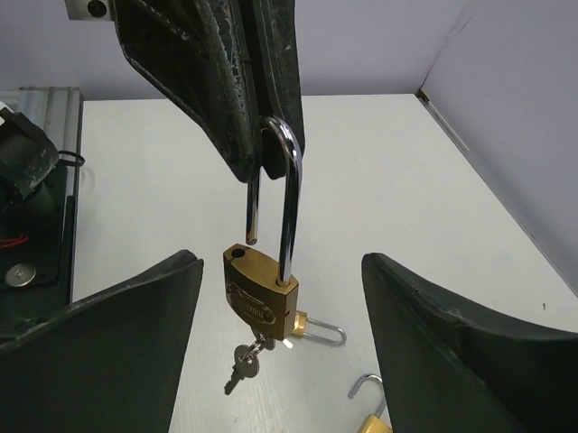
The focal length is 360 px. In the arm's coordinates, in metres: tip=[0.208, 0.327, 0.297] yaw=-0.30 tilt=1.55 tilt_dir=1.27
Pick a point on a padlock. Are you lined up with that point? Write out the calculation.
Padlock: at (262, 289)
Going straight down, the gripper lands at: (235, 402)
Offset right in the image ≈ -0.008 m (measured parallel to the ground, though from here the point appears right of the landing spot)
Offset up in the image ≈ -0.022 m (measured parallel to the ground, though from here the point appears above the landing spot)
Image right, in the arm's axes = (cos(yaw), sin(yaw)) = (cos(-0.30), sin(-0.30)) = (0.955, -0.296)
Image up, in the arm's axes = (-sin(yaw), cos(yaw)) = (0.296, 0.955)
Move = offset right × image right + offset up × image up = -0.008 × (0.955, -0.296) + (-0.022) × (0.296, 0.955) = (-0.014, -0.019) m
Goal = tip + move = (0.208, 0.327) + (-0.014, -0.019) = (0.194, 0.308) m
Length of the move = √((-0.014)² + (-0.019)²) = 0.024 m
Lined up (within 0.02 m)? 0.024 ≥ 0.02, so no
